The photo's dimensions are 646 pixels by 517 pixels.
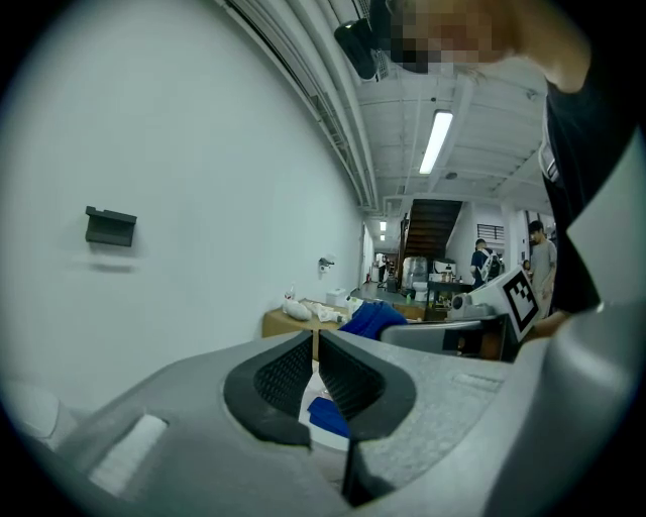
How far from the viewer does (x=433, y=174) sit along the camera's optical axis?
7.134 ft

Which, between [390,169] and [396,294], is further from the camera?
[396,294]

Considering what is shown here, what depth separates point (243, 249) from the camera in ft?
2.65

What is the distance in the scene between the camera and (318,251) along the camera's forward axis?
170.0 centimetres

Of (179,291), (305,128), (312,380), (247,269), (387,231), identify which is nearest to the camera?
(179,291)

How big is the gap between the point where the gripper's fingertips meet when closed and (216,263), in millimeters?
744

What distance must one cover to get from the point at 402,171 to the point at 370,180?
725 millimetres

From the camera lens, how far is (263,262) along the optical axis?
958 mm

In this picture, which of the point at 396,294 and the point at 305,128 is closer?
the point at 305,128

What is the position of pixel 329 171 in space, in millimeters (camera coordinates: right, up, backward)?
(147, 1131, -1888)

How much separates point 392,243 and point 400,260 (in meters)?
0.56

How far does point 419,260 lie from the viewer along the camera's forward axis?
3.59 m

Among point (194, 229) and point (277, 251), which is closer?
point (194, 229)

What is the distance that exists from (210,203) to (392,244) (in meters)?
4.80

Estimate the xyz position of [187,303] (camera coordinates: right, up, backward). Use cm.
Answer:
(-56.9, -20.9, -52.3)

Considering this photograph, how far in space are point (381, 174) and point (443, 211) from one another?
6.741 ft

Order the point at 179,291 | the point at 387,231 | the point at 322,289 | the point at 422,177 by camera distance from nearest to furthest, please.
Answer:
the point at 179,291
the point at 322,289
the point at 422,177
the point at 387,231

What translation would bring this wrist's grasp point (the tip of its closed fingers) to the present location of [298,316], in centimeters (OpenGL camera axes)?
(-13.7, -33.7, -81.6)

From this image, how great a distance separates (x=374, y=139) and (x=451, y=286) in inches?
105.66

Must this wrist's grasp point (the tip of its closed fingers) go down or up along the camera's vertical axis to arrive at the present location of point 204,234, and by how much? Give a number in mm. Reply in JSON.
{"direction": "up", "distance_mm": 147}

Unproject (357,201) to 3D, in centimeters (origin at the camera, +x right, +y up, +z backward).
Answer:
(94.6, 130.6, -350.3)

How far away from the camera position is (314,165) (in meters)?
1.49

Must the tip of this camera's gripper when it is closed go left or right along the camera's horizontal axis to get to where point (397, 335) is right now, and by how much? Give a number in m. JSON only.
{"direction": "right", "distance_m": 0.064}

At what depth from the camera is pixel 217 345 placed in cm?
64.5

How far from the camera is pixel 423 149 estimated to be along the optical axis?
1.80 meters

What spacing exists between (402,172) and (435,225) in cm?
209.1

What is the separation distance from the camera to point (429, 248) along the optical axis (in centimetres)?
396.3
